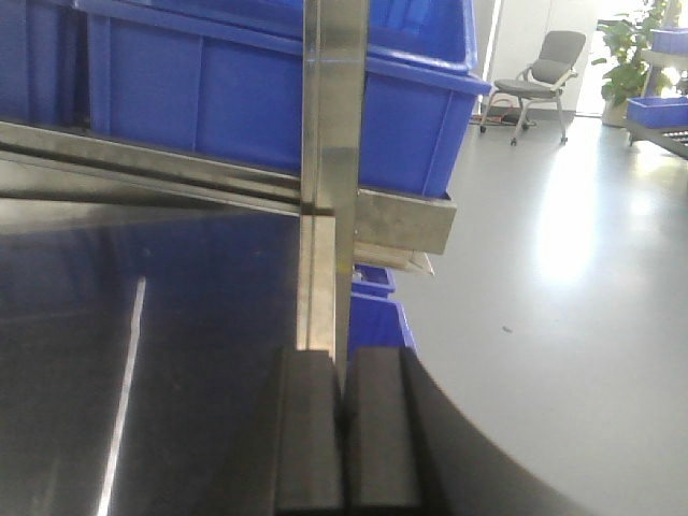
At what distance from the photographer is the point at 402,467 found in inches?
3.26

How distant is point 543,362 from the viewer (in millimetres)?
2022

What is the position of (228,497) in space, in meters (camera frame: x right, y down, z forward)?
(-0.016, 0.036, 0.074)

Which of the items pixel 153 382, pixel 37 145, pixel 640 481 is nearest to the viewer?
pixel 153 382

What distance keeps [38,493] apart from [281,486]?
24.6 cm

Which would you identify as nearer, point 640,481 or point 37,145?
point 37,145

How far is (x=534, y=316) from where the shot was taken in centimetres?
227.4

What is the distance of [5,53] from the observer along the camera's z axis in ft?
2.014

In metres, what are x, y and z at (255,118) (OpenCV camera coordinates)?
(-0.104, -0.145, 0.636)

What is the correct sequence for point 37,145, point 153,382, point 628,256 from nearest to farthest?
point 153,382
point 37,145
point 628,256

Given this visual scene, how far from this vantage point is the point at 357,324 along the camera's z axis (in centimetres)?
136.8

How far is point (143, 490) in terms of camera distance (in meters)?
0.267

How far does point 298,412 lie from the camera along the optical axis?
9.1 cm

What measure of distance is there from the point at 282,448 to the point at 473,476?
0.029m

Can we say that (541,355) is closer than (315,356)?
No

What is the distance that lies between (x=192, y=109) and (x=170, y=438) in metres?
0.428

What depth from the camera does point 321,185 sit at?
61.2 cm

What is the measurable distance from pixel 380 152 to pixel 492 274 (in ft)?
6.777

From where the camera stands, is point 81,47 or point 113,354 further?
point 81,47

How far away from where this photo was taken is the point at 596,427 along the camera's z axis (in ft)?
5.667

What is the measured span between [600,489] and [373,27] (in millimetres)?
1329

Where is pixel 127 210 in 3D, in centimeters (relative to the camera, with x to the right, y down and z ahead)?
(-24.5, -3.4, 60.8)

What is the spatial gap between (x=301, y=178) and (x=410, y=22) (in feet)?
1.534
